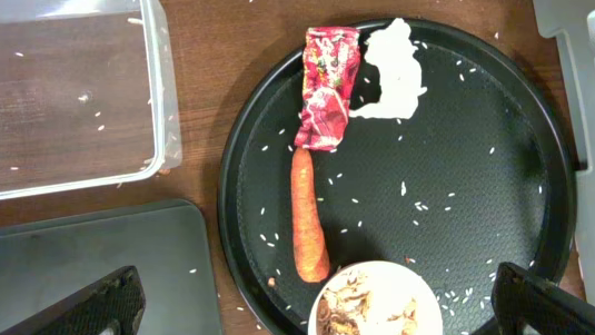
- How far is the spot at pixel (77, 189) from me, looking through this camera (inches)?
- 14.3 in
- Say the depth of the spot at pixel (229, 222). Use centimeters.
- 35.7 cm
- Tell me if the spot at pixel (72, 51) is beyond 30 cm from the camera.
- Yep
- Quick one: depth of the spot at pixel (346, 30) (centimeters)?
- 33.9 cm
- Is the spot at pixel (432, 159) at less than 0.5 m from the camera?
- Yep
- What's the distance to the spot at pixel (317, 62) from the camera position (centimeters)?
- 34.7 cm
